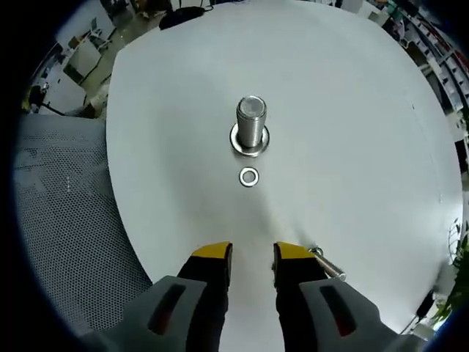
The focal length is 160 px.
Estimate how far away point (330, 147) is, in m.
0.157
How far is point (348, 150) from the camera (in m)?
0.157
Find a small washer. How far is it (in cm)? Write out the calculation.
Position in the image: (248, 169)
Edges: (239, 177), (259, 177)
Size in pixels = 259 - 239 = 20 px
Real size ~ 1.9 cm
Distance = focal length * real size / size in pixels = 160 * 1.9 / 20 = 15.2 cm
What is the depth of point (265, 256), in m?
0.141
